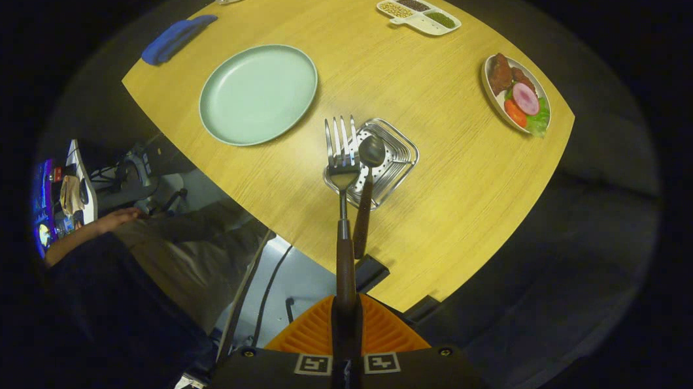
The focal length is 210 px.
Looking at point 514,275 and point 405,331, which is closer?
point 405,331

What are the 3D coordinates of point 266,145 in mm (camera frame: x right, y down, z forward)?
(-124, -89, 311)

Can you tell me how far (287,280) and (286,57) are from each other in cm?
123.9

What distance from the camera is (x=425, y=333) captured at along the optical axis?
338 millimetres

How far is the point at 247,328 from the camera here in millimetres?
1173

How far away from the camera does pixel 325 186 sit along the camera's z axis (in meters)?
0.321

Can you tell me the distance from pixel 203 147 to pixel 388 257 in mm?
387

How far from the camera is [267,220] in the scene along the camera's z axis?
12.97 inches

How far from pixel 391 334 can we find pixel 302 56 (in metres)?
0.385

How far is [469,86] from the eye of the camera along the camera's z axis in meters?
0.296

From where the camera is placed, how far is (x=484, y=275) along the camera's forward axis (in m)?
0.338

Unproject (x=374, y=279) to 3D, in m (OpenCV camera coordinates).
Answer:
(0.047, 0.156, 0.320)

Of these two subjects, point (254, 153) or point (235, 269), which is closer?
point (254, 153)

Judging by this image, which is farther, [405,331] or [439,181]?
[439,181]

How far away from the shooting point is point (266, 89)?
0.959 ft

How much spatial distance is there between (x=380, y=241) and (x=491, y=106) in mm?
358

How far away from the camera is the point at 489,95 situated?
0.930ft

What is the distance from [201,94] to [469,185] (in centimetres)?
48.9

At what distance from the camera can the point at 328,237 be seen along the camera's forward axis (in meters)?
0.332

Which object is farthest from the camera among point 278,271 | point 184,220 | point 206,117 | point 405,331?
point 278,271

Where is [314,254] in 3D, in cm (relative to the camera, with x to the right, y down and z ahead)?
(-5.3, 11.2, 33.7)

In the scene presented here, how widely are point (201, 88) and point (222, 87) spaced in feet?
0.201

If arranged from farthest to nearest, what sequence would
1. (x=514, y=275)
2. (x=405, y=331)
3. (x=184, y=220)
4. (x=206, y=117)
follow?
(x=184, y=220), (x=514, y=275), (x=206, y=117), (x=405, y=331)
